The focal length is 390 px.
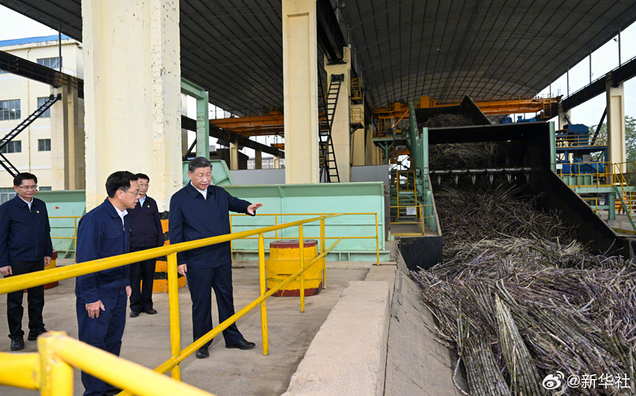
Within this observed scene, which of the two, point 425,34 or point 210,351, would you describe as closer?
point 210,351

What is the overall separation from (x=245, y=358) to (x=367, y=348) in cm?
121

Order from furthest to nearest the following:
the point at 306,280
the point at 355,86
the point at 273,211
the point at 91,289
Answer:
the point at 355,86 > the point at 273,211 > the point at 306,280 > the point at 91,289

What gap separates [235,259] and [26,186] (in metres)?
5.02

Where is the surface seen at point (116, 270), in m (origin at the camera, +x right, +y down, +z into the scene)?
(-1.31, 0.47, 2.52)

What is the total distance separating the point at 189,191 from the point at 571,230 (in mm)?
8274

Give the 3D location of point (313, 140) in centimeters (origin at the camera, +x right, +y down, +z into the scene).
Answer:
(-12, -144, 972)

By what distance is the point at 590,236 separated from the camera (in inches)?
308

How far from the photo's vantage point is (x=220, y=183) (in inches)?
372

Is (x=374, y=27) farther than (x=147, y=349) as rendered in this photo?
Yes

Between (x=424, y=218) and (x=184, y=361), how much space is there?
7.87 meters

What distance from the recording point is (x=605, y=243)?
7379 millimetres

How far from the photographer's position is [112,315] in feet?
8.42

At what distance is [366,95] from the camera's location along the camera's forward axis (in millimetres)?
29516

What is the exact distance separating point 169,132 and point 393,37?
2078 cm

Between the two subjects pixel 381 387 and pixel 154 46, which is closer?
pixel 381 387

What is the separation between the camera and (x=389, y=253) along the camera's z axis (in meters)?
7.63

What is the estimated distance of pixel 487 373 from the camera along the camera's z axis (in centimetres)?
362

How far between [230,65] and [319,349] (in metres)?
23.9

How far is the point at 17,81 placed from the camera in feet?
86.7

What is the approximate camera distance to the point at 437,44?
84.0 feet

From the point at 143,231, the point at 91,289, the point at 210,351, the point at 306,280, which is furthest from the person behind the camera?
the point at 306,280

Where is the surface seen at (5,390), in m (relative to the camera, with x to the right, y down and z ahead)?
(-2.29, 1.42, 2.84)
